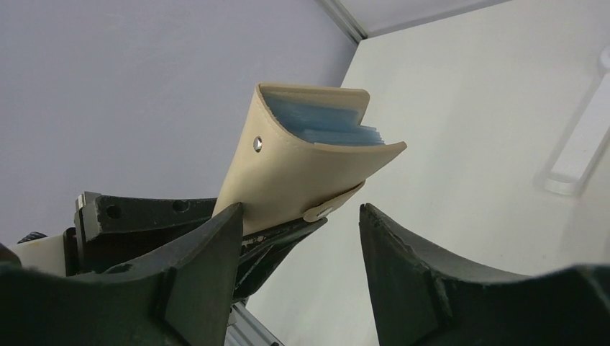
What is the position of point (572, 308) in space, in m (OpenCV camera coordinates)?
(0.031, 0.015, 0.035)

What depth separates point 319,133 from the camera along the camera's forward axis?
0.14 meters

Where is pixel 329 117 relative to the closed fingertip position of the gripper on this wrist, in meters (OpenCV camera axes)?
(0.014, -0.043, -0.004)

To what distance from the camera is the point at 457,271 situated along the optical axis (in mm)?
70

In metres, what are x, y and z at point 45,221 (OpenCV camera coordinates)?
(-0.401, 0.074, 0.479)

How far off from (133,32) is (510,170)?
620 mm

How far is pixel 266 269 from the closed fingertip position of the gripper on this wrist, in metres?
0.07

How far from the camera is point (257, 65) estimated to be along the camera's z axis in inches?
26.23

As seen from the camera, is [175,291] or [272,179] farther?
[272,179]

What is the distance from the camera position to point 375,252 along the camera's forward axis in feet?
0.37

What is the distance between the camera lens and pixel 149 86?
545mm

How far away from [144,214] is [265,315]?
53.0 cm

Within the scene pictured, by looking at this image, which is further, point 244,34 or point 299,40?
point 299,40

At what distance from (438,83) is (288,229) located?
50.1 centimetres

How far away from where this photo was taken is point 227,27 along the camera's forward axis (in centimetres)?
61.5

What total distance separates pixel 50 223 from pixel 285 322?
0.42 metres

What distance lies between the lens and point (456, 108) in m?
0.52

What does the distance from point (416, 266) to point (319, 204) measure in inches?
3.65

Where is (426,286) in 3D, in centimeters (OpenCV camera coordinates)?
(2.7, 2.4, 6.7)

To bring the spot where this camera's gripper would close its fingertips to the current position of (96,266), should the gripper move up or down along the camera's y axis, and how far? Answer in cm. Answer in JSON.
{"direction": "down", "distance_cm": 2.6}

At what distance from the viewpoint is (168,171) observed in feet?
1.92

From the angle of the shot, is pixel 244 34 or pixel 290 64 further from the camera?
pixel 290 64

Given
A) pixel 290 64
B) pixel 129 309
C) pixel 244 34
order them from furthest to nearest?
pixel 290 64, pixel 244 34, pixel 129 309

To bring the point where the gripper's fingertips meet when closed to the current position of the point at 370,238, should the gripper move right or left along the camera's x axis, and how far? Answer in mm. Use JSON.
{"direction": "right", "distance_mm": 28}

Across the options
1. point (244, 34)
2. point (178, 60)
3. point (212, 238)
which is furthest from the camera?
point (244, 34)

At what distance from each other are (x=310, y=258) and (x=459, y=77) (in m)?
0.42

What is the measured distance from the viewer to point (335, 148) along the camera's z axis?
4.81 inches
